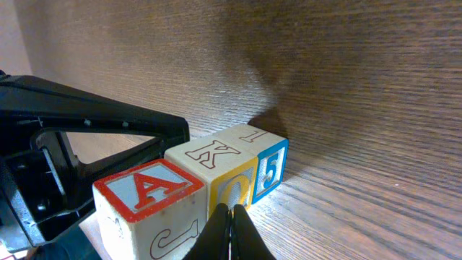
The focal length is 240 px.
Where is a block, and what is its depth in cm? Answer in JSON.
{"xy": [151, 197], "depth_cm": 8.0}
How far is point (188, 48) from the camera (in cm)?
16.8
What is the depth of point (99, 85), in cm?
30.1
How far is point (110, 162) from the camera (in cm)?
12.2
